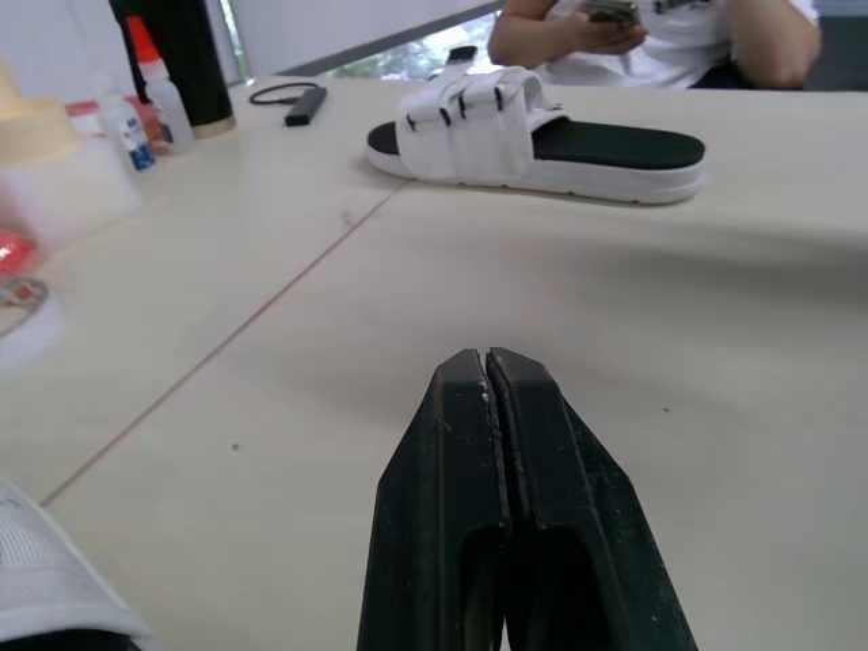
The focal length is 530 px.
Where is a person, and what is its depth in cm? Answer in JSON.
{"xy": [653, 29], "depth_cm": 87.5}
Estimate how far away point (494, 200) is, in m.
0.36
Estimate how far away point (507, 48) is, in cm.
93.8
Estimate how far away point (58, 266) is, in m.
0.33
